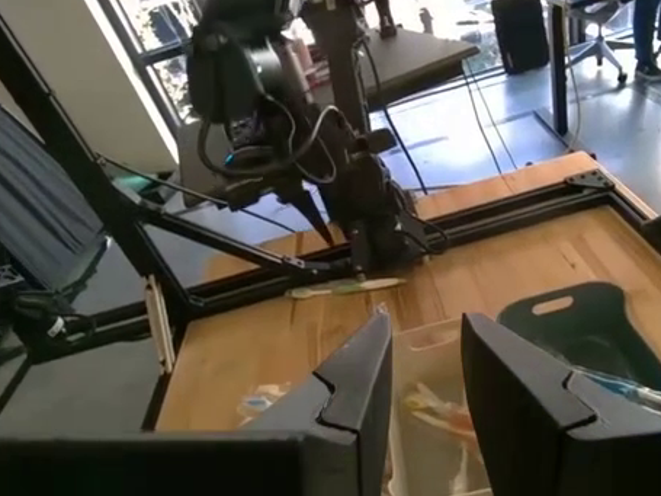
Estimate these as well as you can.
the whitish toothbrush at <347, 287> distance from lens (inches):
29.3
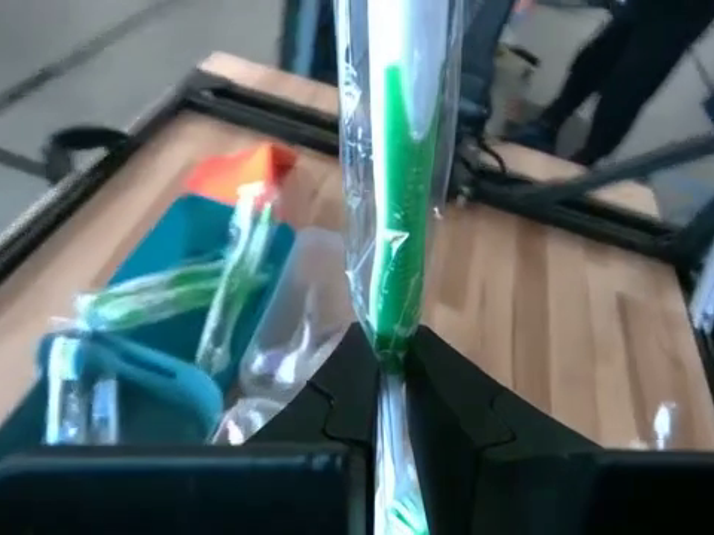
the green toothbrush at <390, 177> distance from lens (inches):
3.3
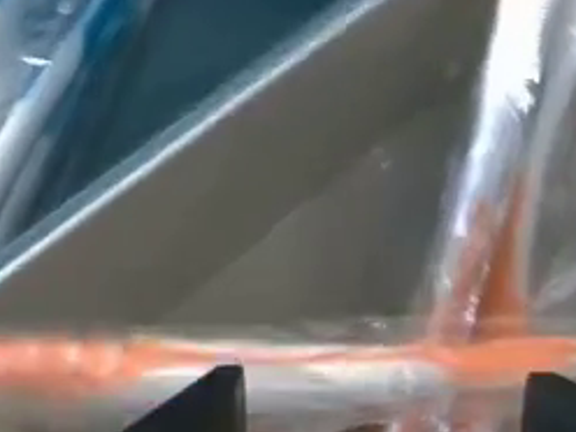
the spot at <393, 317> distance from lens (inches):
8.0
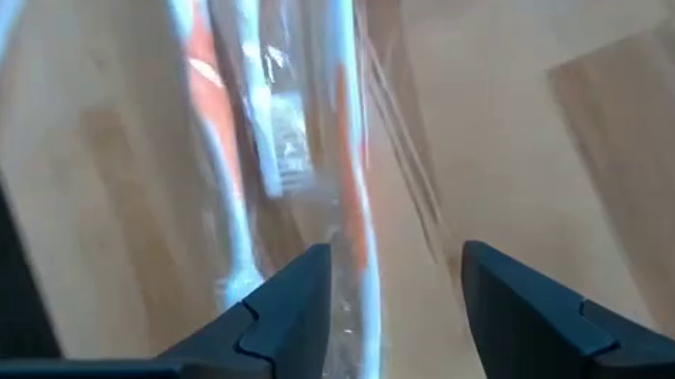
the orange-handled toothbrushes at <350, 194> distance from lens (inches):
5.7
